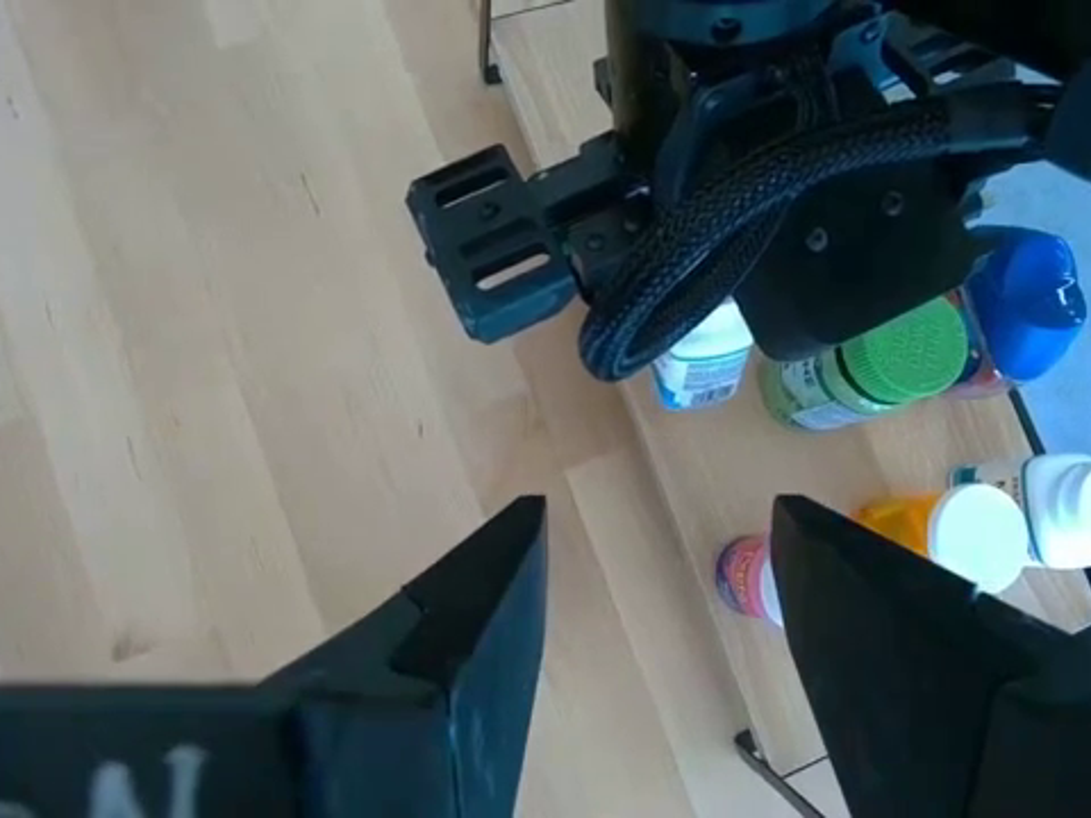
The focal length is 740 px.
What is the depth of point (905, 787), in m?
0.07
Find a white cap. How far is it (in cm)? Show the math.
Position in the image: (978, 521)
Endpoints: (937, 507), (1026, 561)
Size in pixels = sqrt((1026 - 937)^2 + (561 - 507)^2) = 104 px
Real size ≈ 4.3 cm
Depth = focal length * real size / size in pixels = 740 * 4.3 / 104 = 30.6 cm
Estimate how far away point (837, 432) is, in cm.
37.7
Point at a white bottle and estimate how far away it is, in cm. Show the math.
Position in the image: (1089, 501)
Endpoints: (1058, 455), (1058, 566)
Size in pixels = 566 - 455 = 111 px
Real size ≈ 4.8 cm
Depth = focal length * real size / size in pixels = 740 * 4.8 / 111 = 32.0 cm
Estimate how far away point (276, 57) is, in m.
0.41
